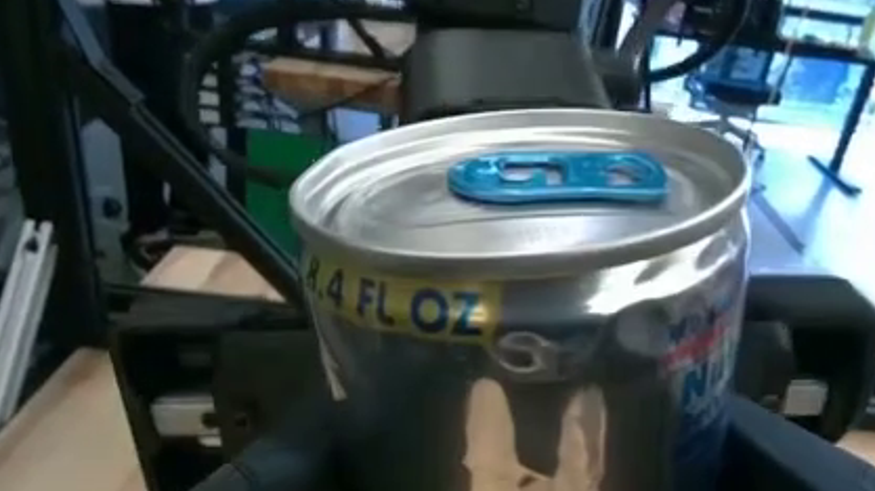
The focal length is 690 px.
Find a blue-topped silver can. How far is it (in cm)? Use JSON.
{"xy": [527, 233], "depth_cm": 6.7}
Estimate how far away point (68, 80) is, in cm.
45.2
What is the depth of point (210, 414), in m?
0.165
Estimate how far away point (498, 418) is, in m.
0.069
